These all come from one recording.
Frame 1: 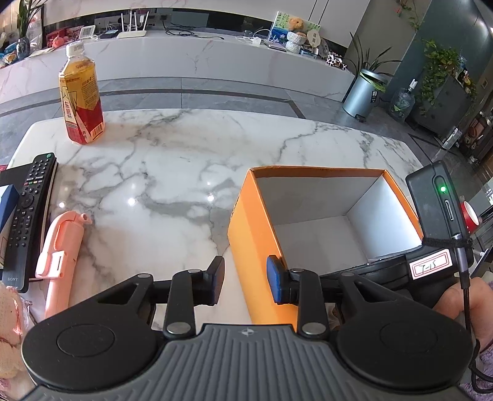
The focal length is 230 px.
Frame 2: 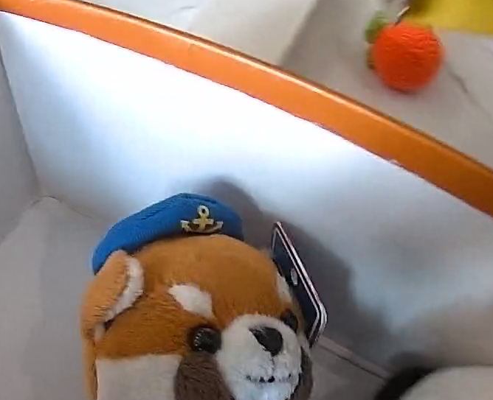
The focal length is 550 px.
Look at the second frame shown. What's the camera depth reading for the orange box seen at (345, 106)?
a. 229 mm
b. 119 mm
b
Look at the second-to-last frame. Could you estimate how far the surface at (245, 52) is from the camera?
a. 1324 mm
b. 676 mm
a
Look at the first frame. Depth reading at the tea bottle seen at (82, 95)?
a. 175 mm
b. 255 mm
b
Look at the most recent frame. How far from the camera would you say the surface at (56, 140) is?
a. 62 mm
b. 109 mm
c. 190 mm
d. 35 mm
c
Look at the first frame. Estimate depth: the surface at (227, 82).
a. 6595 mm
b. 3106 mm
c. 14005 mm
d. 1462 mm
d
